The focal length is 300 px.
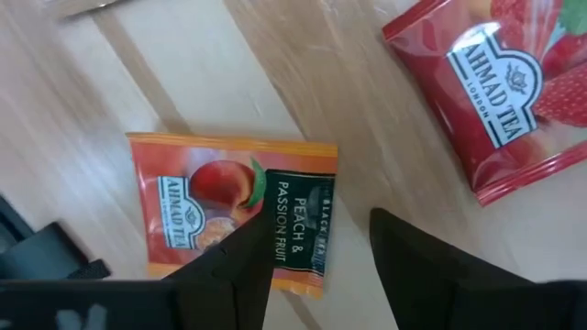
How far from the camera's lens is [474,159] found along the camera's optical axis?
0.082 meters

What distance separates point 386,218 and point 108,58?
10.1cm

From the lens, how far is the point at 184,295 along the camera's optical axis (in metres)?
0.039

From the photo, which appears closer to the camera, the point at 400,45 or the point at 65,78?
the point at 400,45

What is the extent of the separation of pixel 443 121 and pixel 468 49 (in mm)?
18

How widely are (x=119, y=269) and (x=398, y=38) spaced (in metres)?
0.137

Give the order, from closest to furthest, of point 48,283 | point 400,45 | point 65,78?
point 48,283
point 400,45
point 65,78

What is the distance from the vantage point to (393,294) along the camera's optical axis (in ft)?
0.284

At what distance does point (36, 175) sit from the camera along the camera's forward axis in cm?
11.5

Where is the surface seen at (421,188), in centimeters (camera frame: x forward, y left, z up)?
(9.0, -3.9, -0.7)

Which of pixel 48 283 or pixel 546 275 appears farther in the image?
pixel 546 275

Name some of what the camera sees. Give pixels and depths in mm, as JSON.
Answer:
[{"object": "red sachet", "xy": [496, 82], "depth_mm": 74}, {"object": "orange peach sachet", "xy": [229, 211], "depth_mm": 102}]

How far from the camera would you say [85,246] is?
12.4 cm

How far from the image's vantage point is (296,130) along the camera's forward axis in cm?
9.0

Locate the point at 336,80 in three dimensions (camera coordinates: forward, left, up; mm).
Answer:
(83, -12, 24)

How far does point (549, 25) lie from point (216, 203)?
10.2 cm

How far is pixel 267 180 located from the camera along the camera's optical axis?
0.096 metres

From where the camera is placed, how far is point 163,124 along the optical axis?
0.097 metres
